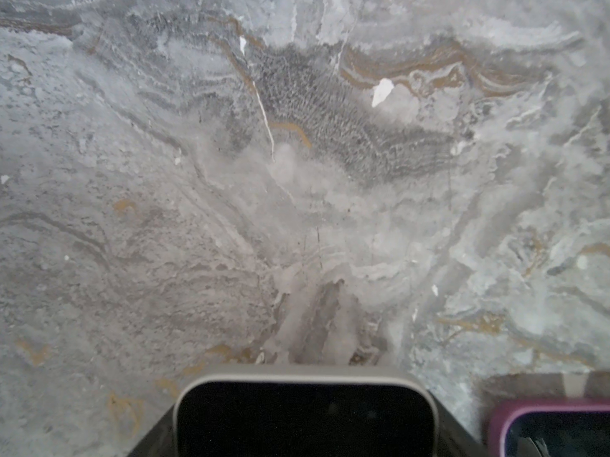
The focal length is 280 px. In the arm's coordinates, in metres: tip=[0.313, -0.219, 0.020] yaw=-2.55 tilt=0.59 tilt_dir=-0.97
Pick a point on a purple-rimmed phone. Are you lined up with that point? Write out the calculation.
Purple-rimmed phone: pixel (605, 440)
Going straight down, the gripper lands at: (301, 396)
Gap right in the image ≈ 0.103 m
Gap up in the image ≈ -0.010 m
Image right, in the arm's axes = (cos(yaw), sin(yaw)) = (cos(-2.55), sin(-2.55)) = (-0.830, -0.558)
Image up, in the arm's axes = (-sin(yaw), cos(yaw)) = (0.558, -0.830)
Move = gap right × image right + gap up × image up = 0.103 × (-0.830, -0.558) + (-0.010) × (0.558, -0.830) = (-0.091, -0.049) m
Target = tip + move = (0.313, -0.219) + (-0.091, -0.049) = (0.222, -0.268) m
Distance to move = √((-0.091)² + (-0.049)²) = 0.103 m
Lined up (within 0.02 m)? 0.103 ≥ 0.02, so no
